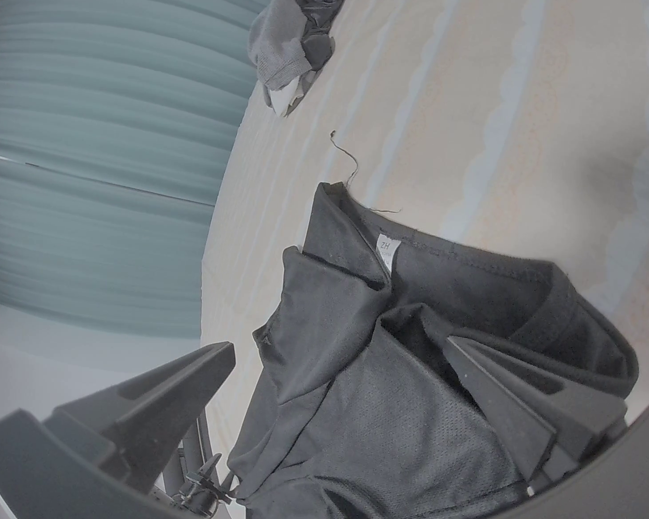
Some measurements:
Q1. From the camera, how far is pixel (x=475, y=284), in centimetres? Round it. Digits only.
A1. 9

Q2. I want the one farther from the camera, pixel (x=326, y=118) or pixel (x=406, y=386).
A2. pixel (x=326, y=118)

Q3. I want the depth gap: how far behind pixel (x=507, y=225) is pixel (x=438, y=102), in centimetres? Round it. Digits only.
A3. 3

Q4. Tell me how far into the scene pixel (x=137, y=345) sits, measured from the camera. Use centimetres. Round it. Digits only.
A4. 183

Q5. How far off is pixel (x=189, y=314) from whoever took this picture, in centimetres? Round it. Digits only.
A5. 212

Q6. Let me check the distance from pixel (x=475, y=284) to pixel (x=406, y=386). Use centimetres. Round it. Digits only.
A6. 6

